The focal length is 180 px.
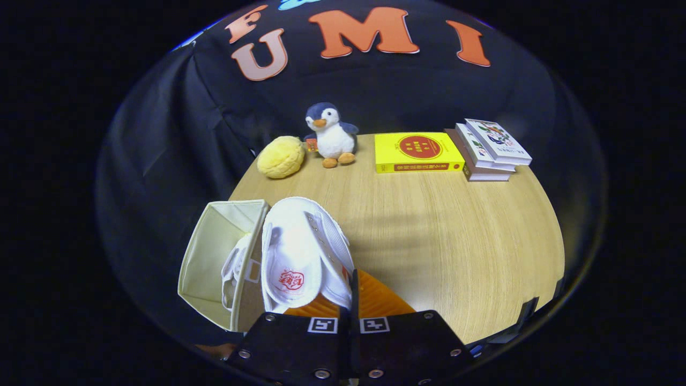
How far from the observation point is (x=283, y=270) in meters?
0.12

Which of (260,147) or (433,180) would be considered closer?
(433,180)

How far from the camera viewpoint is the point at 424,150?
1.496 ft

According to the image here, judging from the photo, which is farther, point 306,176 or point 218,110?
point 218,110

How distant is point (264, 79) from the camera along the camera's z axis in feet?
1.72

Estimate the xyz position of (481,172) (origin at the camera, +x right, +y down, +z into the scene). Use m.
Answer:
(0.349, -0.084, 0.366)

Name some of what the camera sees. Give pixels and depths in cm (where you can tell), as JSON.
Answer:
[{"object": "box", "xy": [214, 252], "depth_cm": 31.0}, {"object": "penguin toy", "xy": [330, 134], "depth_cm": 47.5}, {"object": "yellow book", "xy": [416, 151], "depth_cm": 45.6}, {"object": "yellow plush", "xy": [281, 156], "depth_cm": 48.6}, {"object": "white shoe", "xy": [305, 252]}]

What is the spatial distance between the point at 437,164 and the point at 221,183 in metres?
1.05

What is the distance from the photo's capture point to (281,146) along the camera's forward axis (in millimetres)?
490

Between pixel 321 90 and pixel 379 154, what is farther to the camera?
pixel 321 90

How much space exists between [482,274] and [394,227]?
0.23 m

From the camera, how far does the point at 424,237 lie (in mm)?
335

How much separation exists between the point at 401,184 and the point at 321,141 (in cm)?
27.0

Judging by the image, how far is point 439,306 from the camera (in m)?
0.23

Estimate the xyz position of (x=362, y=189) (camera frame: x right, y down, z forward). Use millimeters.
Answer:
(33, -31, 455)

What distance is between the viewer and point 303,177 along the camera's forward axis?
0.54m

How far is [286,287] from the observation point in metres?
0.11

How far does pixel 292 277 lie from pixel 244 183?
62.5 cm
